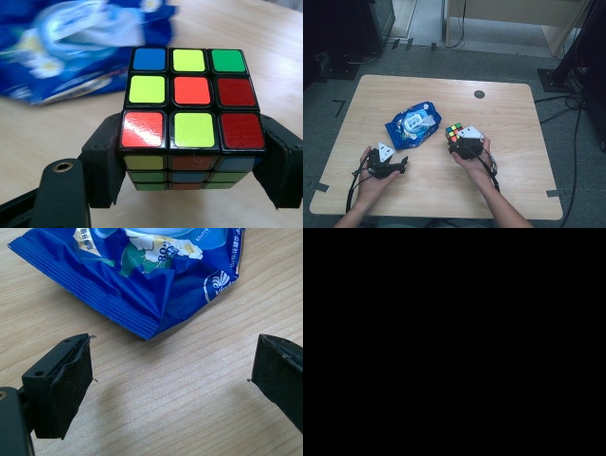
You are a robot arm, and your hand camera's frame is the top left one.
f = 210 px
Prompt: Tell me the distance from the viewpoint to the cube at (190, 95). Report lengths in inches. No need to be exact.
Response: 3 inches.

Prompt: Which is farther out, the point at (250, 55) or the point at (134, 137)?
Response: The point at (250, 55).

Prompt: How far back from the lens is the point at (16, 69), in inches? No need to be exact.
Response: 8 inches.

Prompt: Is the point at (205, 155) nearer to the point the photo was taken from than the point at (268, 13)? Reply YES or NO.
Response: YES.

Prompt: Depth of the point at (125, 17) from the viewer, in inches? No need to be exact.
Response: 9 inches.

Prompt: Estimate the distance between the camera and the point at (61, 24). Report lengths in inches. No need to be exact.
Response: 8 inches.

